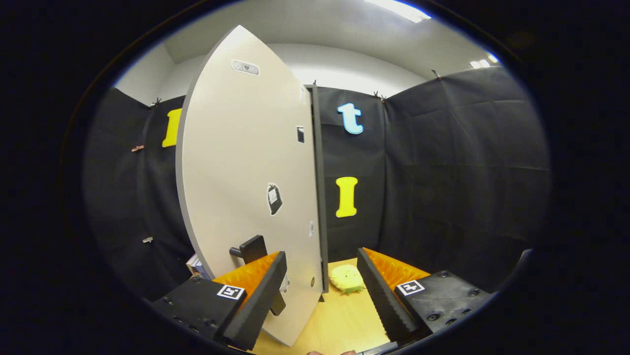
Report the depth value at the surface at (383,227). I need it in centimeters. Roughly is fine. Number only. 103
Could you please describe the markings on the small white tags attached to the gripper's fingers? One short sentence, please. The tags have square black-and-white patterns, like printed fiducial markers.
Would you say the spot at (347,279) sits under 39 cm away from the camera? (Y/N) N
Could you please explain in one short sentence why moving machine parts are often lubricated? Lubrication reduces friction and wear between the parts as they move.
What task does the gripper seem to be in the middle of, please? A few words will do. Opening or closing a door
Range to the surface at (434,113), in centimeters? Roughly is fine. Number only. 62
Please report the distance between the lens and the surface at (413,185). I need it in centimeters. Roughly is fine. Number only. 83
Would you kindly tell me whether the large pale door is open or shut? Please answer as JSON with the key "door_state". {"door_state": "open"}
